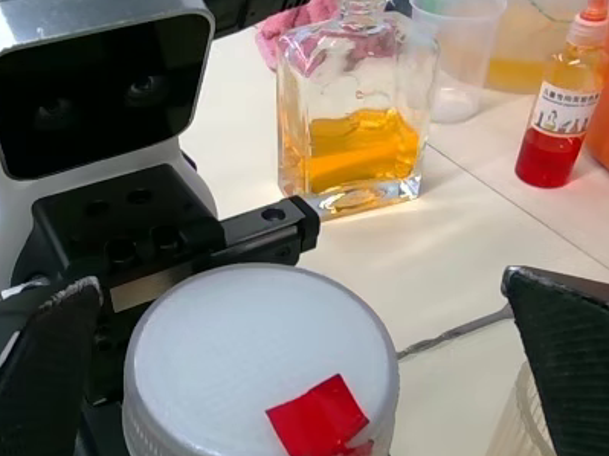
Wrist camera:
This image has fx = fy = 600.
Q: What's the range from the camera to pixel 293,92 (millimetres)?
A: 372 millimetres.
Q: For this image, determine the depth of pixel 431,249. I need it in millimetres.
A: 398 millimetres.
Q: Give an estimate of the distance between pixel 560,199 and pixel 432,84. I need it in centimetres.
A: 13.6 centimetres.
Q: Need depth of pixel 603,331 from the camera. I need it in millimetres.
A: 78 millimetres.
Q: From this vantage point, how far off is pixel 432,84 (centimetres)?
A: 38.2 centimetres.
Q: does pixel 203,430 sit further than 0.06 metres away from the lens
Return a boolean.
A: True
